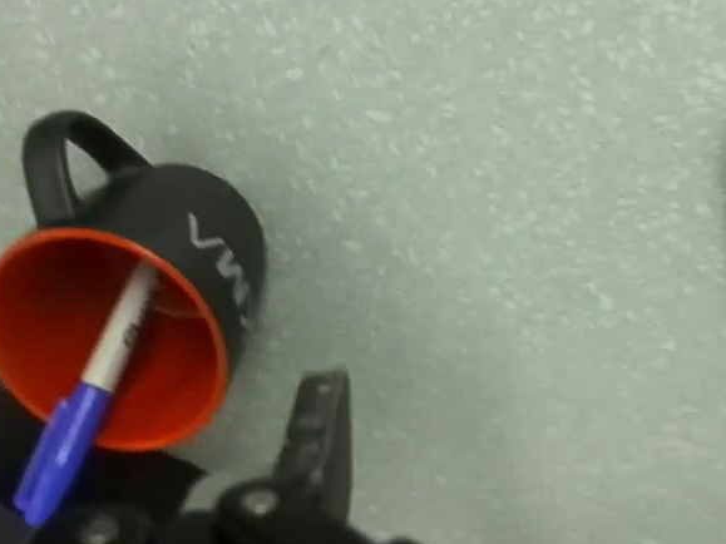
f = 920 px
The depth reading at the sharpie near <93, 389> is 33.6 cm.
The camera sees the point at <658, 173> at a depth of 34.2 cm.
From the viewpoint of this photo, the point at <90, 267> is 37.4 cm away.
